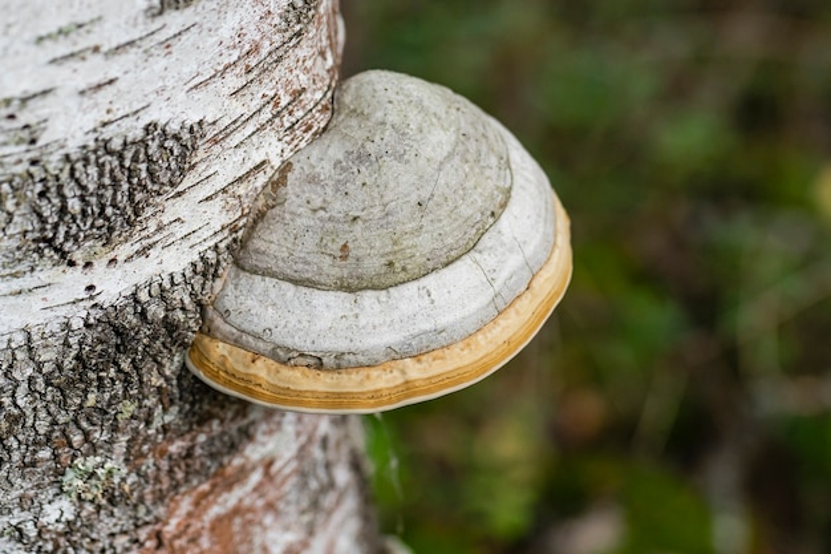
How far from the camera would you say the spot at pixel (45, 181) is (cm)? Roughly 37.9 centimetres
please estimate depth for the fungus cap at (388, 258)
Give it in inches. Roughly 17.2 inches
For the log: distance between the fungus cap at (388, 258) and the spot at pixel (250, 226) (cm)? Roughly 5.0 centimetres
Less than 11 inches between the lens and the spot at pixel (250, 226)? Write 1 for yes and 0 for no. 0
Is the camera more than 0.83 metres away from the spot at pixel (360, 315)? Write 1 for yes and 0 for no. 0
